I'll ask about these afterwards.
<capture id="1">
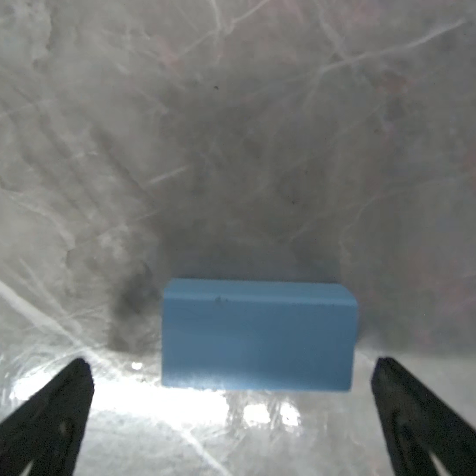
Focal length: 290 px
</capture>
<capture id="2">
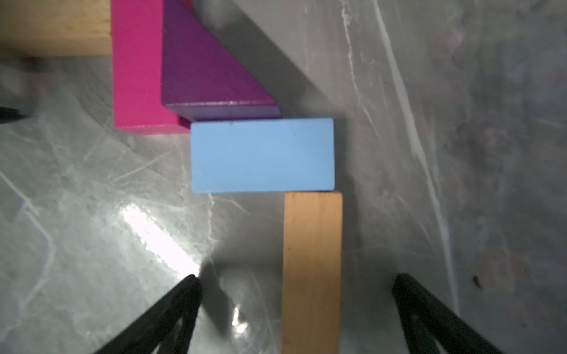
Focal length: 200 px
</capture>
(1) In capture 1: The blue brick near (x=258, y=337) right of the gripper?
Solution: Yes
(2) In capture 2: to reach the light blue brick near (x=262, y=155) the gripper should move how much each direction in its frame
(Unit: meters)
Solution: 0.011 m to the left, then 0.059 m up, then 0.012 m forward
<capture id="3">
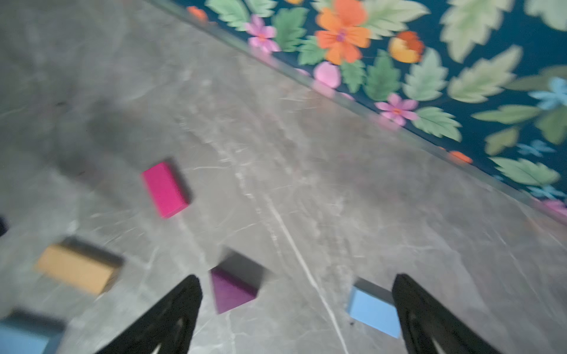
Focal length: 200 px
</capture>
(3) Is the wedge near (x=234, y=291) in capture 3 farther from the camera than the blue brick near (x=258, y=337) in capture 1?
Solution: Yes
